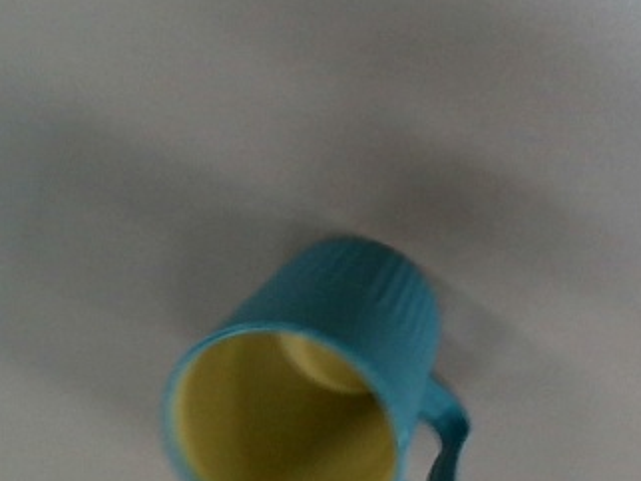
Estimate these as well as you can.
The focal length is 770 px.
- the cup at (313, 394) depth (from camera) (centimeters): 34.1
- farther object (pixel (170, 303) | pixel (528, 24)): pixel (170, 303)
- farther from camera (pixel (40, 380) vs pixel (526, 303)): pixel (40, 380)
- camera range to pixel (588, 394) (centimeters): 31.8
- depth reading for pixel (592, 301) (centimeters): 30.5
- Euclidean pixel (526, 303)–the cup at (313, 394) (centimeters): 10.1
